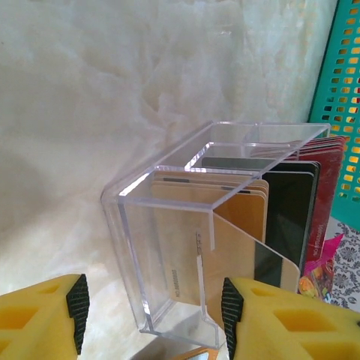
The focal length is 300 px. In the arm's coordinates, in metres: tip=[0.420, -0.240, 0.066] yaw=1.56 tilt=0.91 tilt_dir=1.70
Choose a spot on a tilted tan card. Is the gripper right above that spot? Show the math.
Tilted tan card: pixel (248, 259)
Going straight down, the gripper lands at: (64, 240)
Offset right in the image: about 0.047 m
Offset up in the image: about -0.008 m
Image right, in the arm's axes = (cos(yaw), sin(yaw)) = (cos(1.56), sin(1.56)) = (0.011, 1.000)
Image up, in the arm's axes = (-sin(yaw), cos(yaw)) = (-1.000, 0.011)
Move = offset right * image right + offset up * image up = 0.047 * (0.011, 1.000) + (-0.008) * (-1.000, 0.011) = (0.009, 0.047) m
Goal = tip + move = (0.420, -0.240) + (0.009, 0.047) = (0.429, -0.193) m
Distance to move = sqrt(0.009^2 + 0.047^2) = 0.048 m
Lined up (within 0.02 m)? 0.048 >= 0.02, so no
